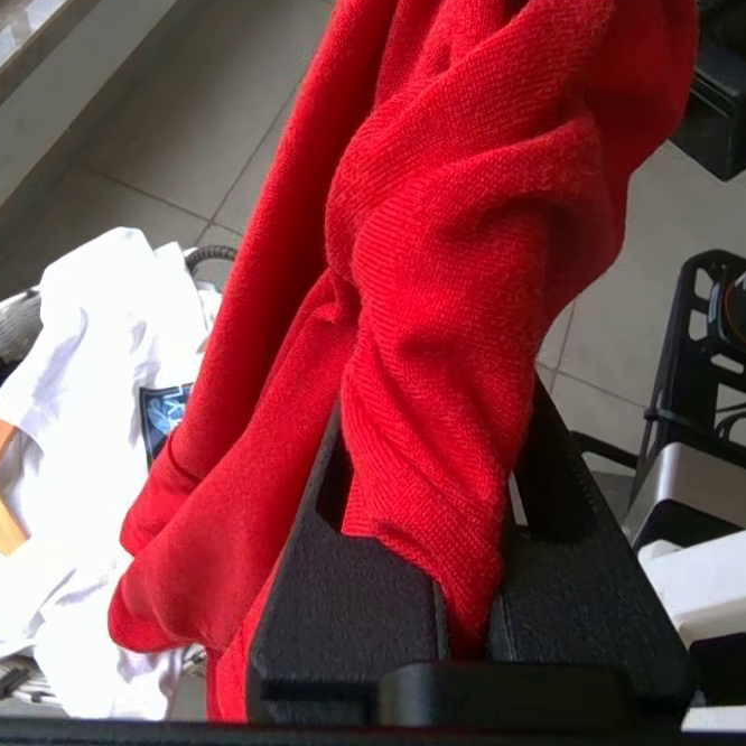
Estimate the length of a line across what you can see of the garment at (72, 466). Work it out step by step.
Real size ≈ 39.0 cm
Edge pixels: (52, 687), (94, 239)
Size in the image = √((94 - 52)² + (687 - 239)²) = 450 px
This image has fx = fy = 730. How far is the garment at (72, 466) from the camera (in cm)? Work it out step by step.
Distance from the camera = focal length × real size / size in the image = 730 × 39.0 / 450 = 63.3 cm
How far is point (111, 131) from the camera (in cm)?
121.0
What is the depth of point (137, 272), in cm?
68.7
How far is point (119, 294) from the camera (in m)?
0.68
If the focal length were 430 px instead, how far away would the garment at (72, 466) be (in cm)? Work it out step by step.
Distance from the camera = focal length × real size / size in the image = 430 × 39.0 / 450 = 37.3 cm
